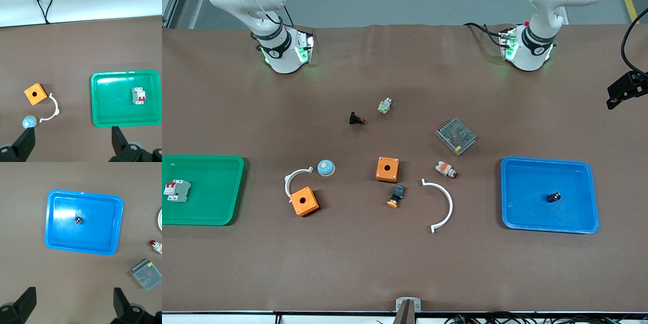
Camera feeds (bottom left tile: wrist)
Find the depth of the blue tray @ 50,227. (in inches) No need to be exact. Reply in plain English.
Relative to the camera, the blue tray @ 50,227 sits at a depth of 24 in.
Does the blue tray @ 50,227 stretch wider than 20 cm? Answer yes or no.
yes
